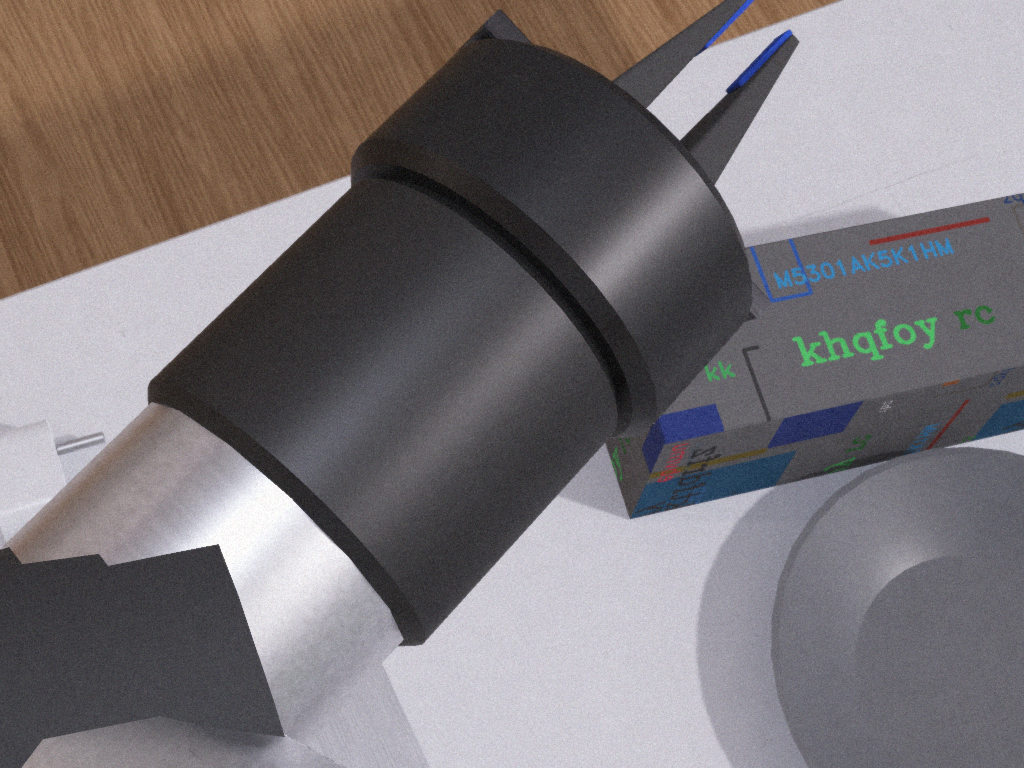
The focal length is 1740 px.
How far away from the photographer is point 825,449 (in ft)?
2.14

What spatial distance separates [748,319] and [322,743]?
0.30 m

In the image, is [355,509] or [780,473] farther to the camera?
[780,473]

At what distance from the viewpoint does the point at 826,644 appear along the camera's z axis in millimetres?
640

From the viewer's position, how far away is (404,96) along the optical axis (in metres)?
1.71

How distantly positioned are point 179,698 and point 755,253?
0.39 metres

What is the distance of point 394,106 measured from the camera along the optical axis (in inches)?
67.18

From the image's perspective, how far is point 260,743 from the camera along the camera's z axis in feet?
0.94

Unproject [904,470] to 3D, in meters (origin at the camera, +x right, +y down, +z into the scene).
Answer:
(0.149, 0.033, 0.659)

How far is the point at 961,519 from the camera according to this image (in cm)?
66.7

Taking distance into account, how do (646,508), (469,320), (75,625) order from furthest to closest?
(646,508)
(469,320)
(75,625)

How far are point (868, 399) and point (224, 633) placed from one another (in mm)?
366

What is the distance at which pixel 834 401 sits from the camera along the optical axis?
611 mm

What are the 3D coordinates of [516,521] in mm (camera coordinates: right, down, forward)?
(1, 27, 339)

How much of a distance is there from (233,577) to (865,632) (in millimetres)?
392

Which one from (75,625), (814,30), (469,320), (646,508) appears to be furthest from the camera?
(814,30)

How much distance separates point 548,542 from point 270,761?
0.38 meters

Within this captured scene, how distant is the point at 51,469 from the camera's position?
2.042 ft

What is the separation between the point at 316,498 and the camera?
31.0cm

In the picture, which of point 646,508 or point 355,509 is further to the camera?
point 646,508

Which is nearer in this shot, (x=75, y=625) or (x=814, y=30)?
(x=75, y=625)

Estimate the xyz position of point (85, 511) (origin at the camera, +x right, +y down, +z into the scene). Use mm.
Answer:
(-77, 23, 315)

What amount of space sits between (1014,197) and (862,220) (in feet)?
0.29
